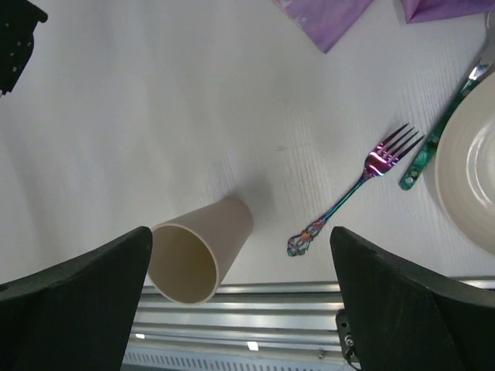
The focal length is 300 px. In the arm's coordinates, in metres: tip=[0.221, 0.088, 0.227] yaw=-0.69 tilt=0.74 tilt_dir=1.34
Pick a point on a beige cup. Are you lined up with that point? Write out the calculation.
Beige cup: pixel (212, 237)
Spot straight below the gripper: (313, 166)
Gap right in the picture: about -0.072 m
Gap up in the picture: about -0.056 m
Picture right, in the arm's axes = (cos(yaw), sin(yaw)) = (cos(-0.69), sin(-0.69)) = (0.771, -0.637)
Picture up, in the arm's axes = (-sin(yaw), cos(yaw)) = (0.637, 0.771)
Move = gap right * picture right + gap up * picture up = -0.072 * (0.771, -0.637) + (-0.056) * (0.637, 0.771) = (-0.091, 0.003) m
New position = tip + move = (0.221, 0.088) + (-0.091, 0.003) = (0.130, 0.091) m
Distance to move = sqrt((-0.091)^2 + 0.003^2) = 0.091 m
Lined up (within 0.02 m)? 0.091 >= 0.02, so no
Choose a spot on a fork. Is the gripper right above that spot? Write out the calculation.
Fork: pixel (387, 154)
Spot straight below the gripper: (313, 166)
Gap right in the picture: about 0.076 m
Gap up in the picture: about 0.018 m
Picture right, in the arm's axes = (cos(yaw), sin(yaw)) = (cos(-0.69), sin(-0.69)) = (0.771, -0.637)
Picture up, in the arm's axes = (-sin(yaw), cos(yaw)) = (0.637, 0.771)
Move = gap right * picture right + gap up * picture up = 0.076 * (0.771, -0.637) + 0.018 * (0.637, 0.771) = (0.070, -0.035) m
New position = tip + move = (0.221, 0.088) + (0.070, -0.035) = (0.291, 0.053) m
Distance to move = sqrt(0.070^2 + (-0.035)^2) = 0.078 m
Lined up (within 0.02 m)? 0.078 >= 0.02, so no
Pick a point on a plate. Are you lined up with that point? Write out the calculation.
Plate: pixel (465, 165)
Spot straight below the gripper: (313, 166)
Gap right in the picture: about 0.146 m
Gap up in the picture: about 0.010 m
Picture right, in the arm's axes = (cos(yaw), sin(yaw)) = (cos(-0.69), sin(-0.69)) = (0.771, -0.637)
Picture up, in the arm's axes = (-sin(yaw), cos(yaw)) = (0.637, 0.771)
Move = gap right * picture right + gap up * picture up = 0.146 * (0.771, -0.637) + 0.010 * (0.637, 0.771) = (0.119, -0.085) m
New position = tip + move = (0.221, 0.088) + (0.119, -0.085) = (0.340, 0.003) m
Distance to move = sqrt(0.119^2 + (-0.085)^2) = 0.146 m
Lined up (within 0.02 m)? 0.146 >= 0.02, so no
